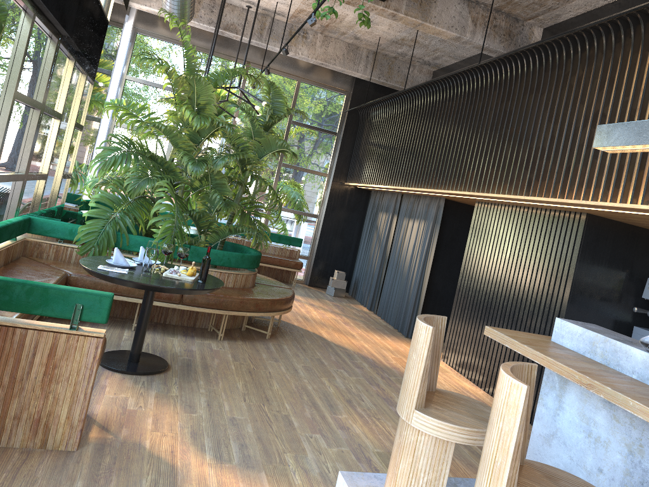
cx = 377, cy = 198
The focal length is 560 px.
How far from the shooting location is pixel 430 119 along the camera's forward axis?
773 cm

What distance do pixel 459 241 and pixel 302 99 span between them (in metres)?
4.38

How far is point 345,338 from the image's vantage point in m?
7.02

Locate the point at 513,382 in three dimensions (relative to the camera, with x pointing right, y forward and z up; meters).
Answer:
(0.49, 2.03, -0.66)

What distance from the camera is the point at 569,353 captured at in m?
3.25

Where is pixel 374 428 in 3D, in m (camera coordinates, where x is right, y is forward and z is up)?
(-0.02, 4.28, -1.75)

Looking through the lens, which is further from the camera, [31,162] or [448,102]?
[448,102]

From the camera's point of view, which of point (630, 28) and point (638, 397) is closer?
point (638, 397)

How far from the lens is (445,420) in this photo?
104 inches

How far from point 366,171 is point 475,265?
11.6 feet

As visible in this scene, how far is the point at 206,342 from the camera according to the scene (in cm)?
554

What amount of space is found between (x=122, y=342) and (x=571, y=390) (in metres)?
3.78

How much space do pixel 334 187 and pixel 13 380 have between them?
312 inches

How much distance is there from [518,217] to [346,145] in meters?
5.17

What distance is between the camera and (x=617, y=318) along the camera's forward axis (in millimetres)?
5332

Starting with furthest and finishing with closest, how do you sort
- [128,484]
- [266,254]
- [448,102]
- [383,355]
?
[266,254] → [448,102] → [383,355] → [128,484]

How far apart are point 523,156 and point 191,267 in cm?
320

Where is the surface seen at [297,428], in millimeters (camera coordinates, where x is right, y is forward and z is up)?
(-563, 3946, -1616)

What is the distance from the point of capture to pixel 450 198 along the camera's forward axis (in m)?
7.57

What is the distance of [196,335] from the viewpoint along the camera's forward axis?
570 cm

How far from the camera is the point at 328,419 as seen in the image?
4247 millimetres

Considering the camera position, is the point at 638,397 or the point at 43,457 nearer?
the point at 638,397

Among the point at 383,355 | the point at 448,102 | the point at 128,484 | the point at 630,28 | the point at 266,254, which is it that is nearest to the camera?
the point at 128,484
